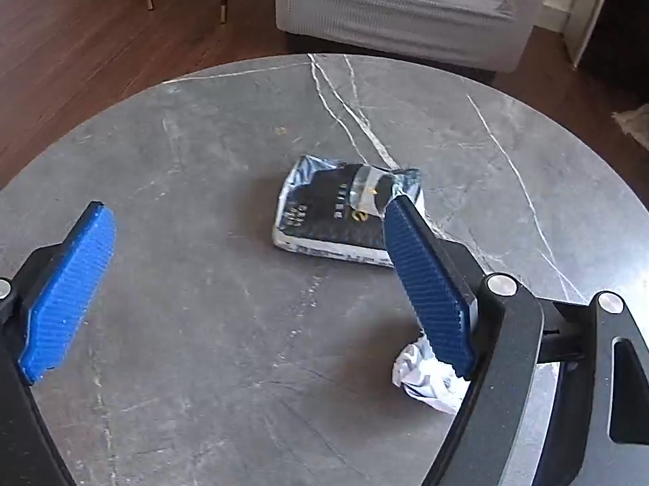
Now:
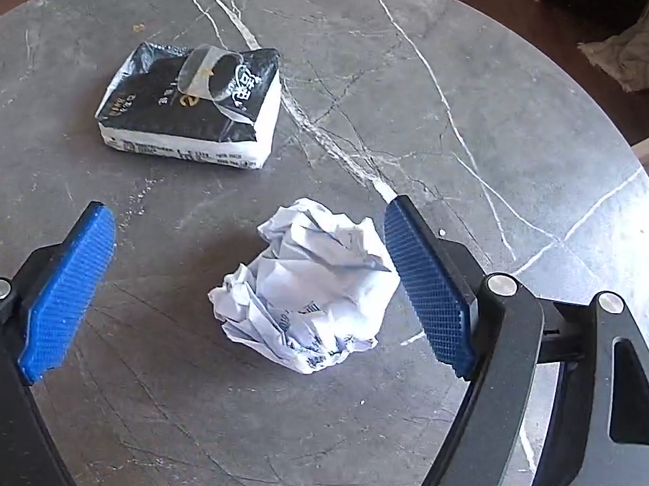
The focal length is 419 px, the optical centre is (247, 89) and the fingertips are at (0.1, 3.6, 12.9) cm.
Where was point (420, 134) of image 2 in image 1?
[516, 235]
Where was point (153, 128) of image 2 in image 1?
[330, 238]
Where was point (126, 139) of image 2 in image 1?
[301, 245]
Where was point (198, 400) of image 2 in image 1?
[369, 447]
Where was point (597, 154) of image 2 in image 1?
[638, 245]
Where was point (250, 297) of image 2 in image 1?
[426, 368]
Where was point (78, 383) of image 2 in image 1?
[269, 445]
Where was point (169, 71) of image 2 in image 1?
[331, 184]
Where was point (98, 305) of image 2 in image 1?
[283, 380]
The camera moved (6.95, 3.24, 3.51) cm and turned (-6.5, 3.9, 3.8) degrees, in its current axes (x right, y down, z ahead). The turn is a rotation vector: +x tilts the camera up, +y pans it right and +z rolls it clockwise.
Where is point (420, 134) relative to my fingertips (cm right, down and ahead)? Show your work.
Match in image 1: (516, 235)
Lens distortion: too large to triangulate
Depth by eye ≈ 18.5 cm
Right of the camera ≈ 8.2 cm
Down from the camera ≈ 2.1 cm
From the fingertips = (right, down, depth) - fingertips = (8.2, 2.1, 18.5) - (0.1, 3.6, 12.9) = (8.1, -1.5, 5.6) cm
Would the fingertips close on that exact spot? no
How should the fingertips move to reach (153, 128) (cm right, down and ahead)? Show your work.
Match in image 1: (330, 238)
Lens distortion: small
Corrected for the turn = (330, 238) rotated by (6.5, -3.9, -3.8) degrees = (306, 180)
Disparity in x = 306 - 153 = 153 px
Pixels from centre = 306 - 247 = 59 px
Depth = (focal length * move right - pixels from centre * move ahead) / disparity = (419 * 6.95 - 59 * 3.51) / 153 = (2912.05 - 207.09) / 153 = 2704.96 / 153 = 17.7 cm
Right of the camera = (x - centre x) * depth / focal length = (153 - 247) * 17.7 / 419 = -4.0 cm
Down from the camera = (y - centre y) * depth / focal length = (128 - 89) * 17.7 / 419 = 1.6 cm
From the fingertips = (right, down, depth) - fingertips = (-4.0, 1.6, 17.7) - (0.1, 3.6, 12.9) = (-4.1, -2.0, 4.8) cm
Would the fingertips close on that exact spot? no
